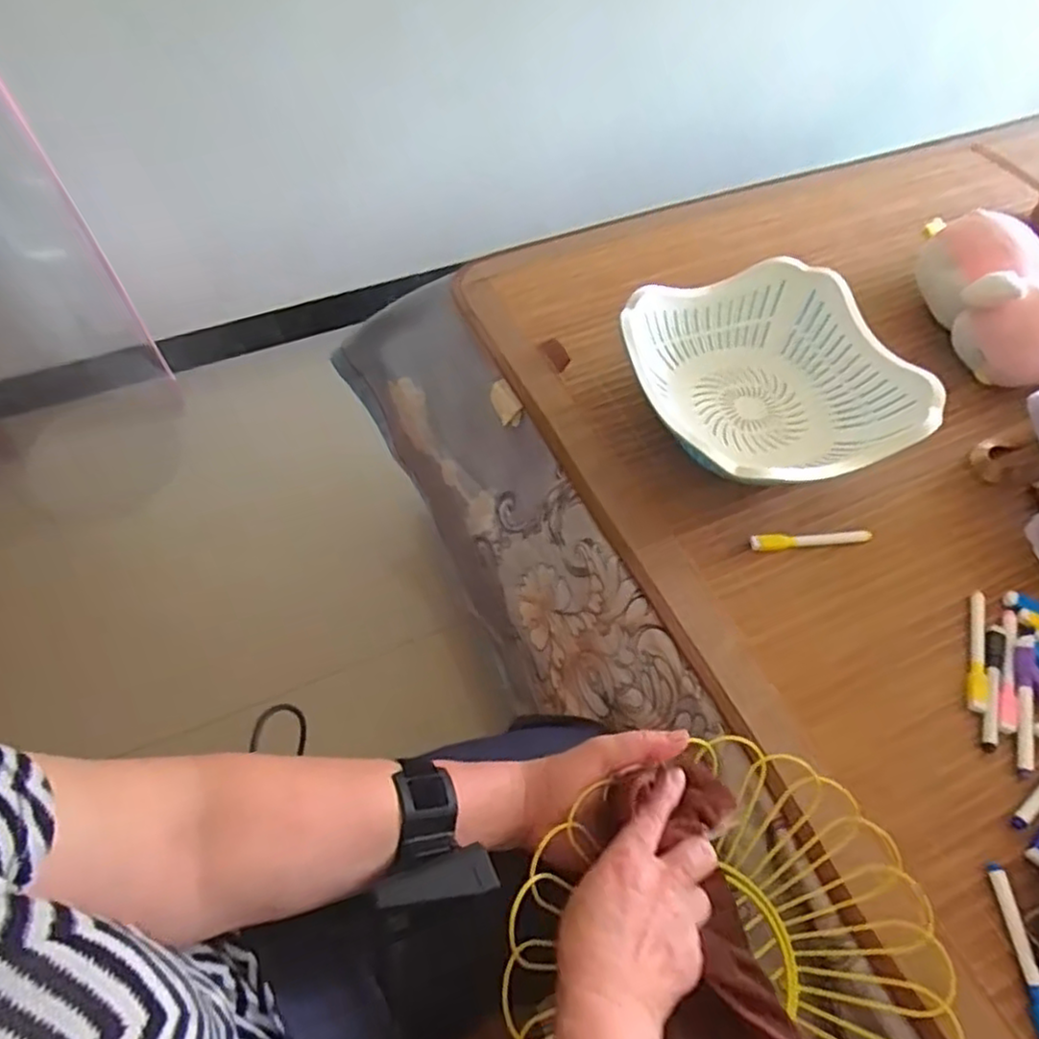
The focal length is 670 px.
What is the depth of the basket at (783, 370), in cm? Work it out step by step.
Edges: (636, 378), (939, 378)
Real span parallel to the image plane: about 30.7 cm
Span in pixels = 939 - 636 = 303 px
Distance from the camera = focal length * real span / span in pixels = 670 * 30.7 / 303 = 67.9 cm
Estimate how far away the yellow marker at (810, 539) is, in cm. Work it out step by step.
Edges: (749, 543), (871, 538)
Real span parallel to the image plane: about 11.4 cm
Span in pixels = sqrt((871 - 749)^2 + (543 - 538)^2) = 122 px
Distance from the camera = focal length * real span / span in pixels = 670 * 11.4 / 122 = 62.6 cm
